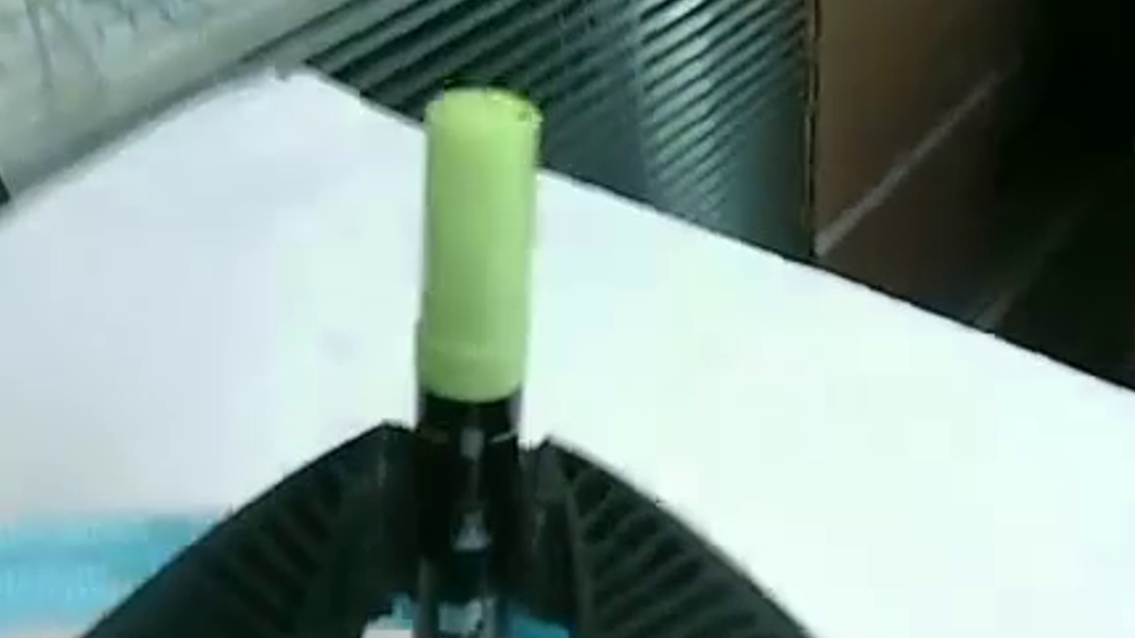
Q1. Check whether the green cap measures more than 2.3cm from side to side.
A1. no

Q2. Estimate the physical length of the green cap from the picture. [cm]
A2. 3.3cm

